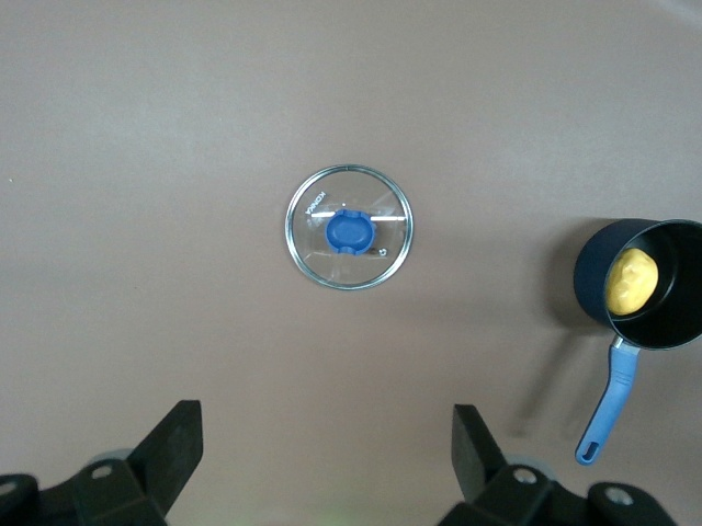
**Question:** Where along the depth axis is the point at (507, 227), counting from the camera, in centimetres? Leave out the unit.
**Answer:** 59.4

**Question:** Is the point at (349, 461) or is the point at (148, 448) the farther one from the camera?
**Answer:** point at (349, 461)

**Question:** the point at (38, 283) vs the point at (137, 492), which is further away
**Answer:** point at (38, 283)

**Question:** Please tell me the depth of the point at (181, 101) as seen from the camera. (Unit: centimetres) Leave out the unit.
**Answer:** 54.4

**Question:** I'm wondering how far the point at (507, 227) is from the point at (137, 492). (Unit: centimetres) Leave out the unit.
**Answer:** 57.6

**Question:** Range to the point at (176, 215), in centimetres? Leave out the unit.
**Answer:** 57.3

